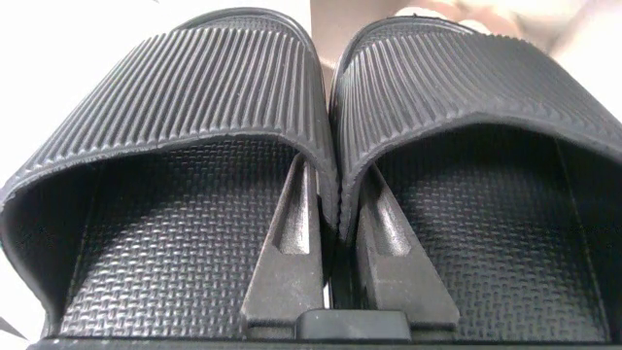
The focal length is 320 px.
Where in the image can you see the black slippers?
[243,116]

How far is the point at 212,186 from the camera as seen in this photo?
15.3 cm

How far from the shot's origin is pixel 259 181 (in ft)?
0.491

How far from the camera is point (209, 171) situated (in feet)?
0.525

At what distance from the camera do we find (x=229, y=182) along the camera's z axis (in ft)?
0.506
